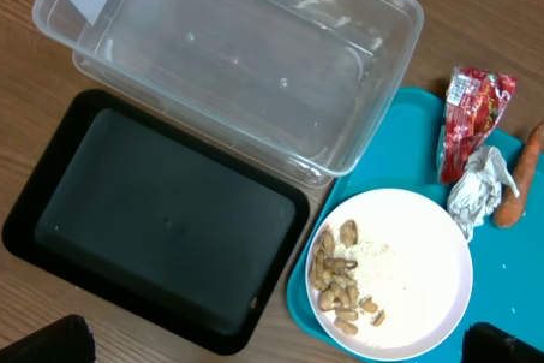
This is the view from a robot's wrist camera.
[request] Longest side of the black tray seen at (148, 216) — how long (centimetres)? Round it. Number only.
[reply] 28
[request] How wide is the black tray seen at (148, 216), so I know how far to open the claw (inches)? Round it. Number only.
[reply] 8
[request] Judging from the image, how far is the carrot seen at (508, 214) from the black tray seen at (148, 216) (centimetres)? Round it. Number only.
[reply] 40
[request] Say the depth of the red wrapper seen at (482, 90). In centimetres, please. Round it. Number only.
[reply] 42
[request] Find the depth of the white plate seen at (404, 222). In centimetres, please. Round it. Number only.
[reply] 44
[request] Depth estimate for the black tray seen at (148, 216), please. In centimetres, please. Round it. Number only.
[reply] 43
